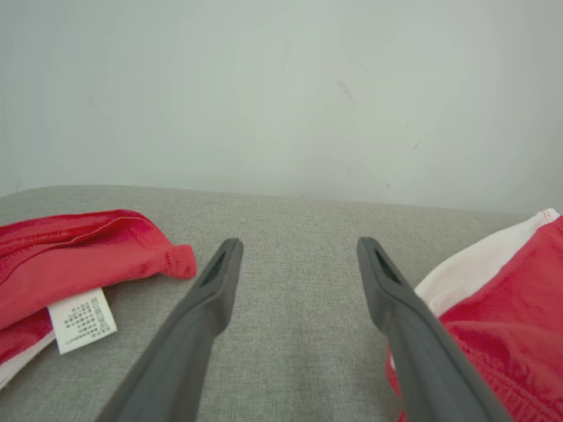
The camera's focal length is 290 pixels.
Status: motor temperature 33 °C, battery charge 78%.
point (369, 172) or the pale wall at (293, 88) nearer to camera
Return JSON. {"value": "pale wall at (293, 88)"}
How far is point (410, 347) from me, looking through this camera? [mm] A rough figure will do. Return JSON. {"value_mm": 64}
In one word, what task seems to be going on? Folding
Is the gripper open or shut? The gripper is open, with its two fingers apart.
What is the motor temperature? The motor temperature is 33 °C.
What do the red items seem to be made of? Fabric
Compute the norm of the vector from point (410, 347) to the pale wall at (293, 88). [mm] A rough figure will do. Return JSON. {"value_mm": 488}
